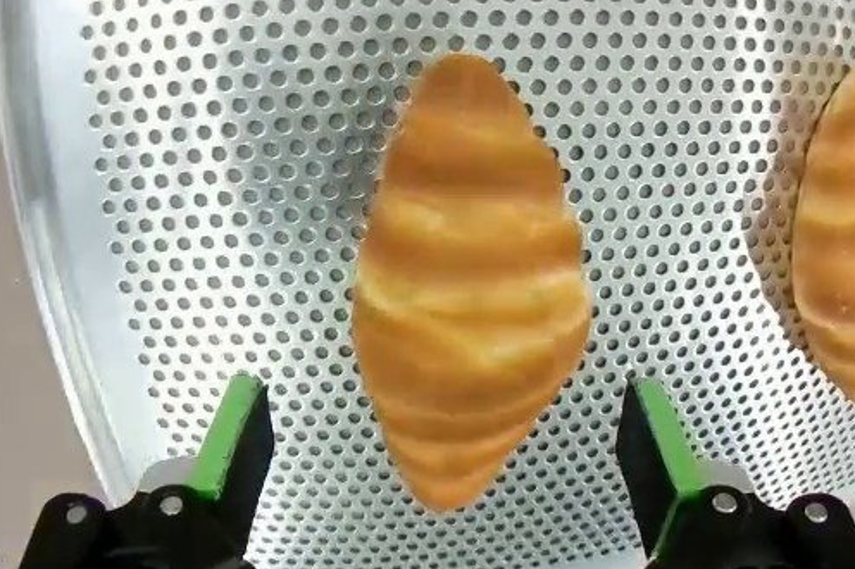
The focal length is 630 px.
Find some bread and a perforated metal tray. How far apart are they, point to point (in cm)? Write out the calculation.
Bread: at (471, 311), depth ≈ 15.5 cm
Perforated metal tray: at (219, 18), depth ≈ 16.8 cm
Offset in the image plane ≈ 10.9 cm
Depth offset = 16.8 - 15.5 = 1.3 cm
Straight-line distance = sqrt(offset in the image plane^2 + depth offset^2) = sqrt(10.9^2 + 1.3^2) = 11.0 cm
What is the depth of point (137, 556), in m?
0.077
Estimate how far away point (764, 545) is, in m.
0.080
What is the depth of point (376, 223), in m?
0.163
